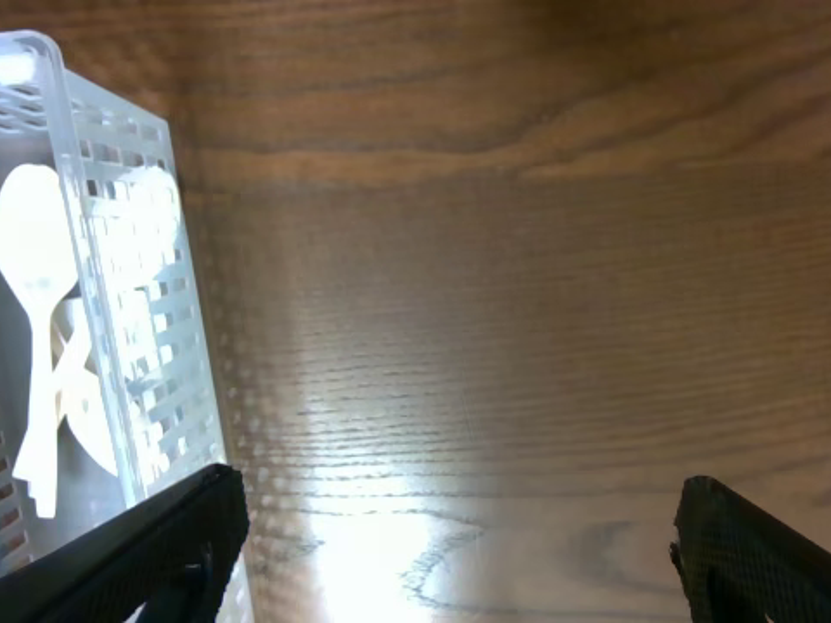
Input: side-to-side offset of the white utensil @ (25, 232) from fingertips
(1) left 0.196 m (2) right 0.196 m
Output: 1
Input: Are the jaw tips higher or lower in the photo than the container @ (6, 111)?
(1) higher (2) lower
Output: 2
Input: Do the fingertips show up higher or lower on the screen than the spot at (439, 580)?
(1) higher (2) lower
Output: 1
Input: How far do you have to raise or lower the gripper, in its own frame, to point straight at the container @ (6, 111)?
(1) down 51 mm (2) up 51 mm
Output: 2
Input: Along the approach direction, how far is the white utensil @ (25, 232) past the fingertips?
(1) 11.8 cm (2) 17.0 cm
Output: 2
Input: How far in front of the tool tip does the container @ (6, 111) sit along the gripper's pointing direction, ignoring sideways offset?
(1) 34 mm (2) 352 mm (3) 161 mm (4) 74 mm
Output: 3
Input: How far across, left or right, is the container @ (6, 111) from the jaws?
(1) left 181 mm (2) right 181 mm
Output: 1
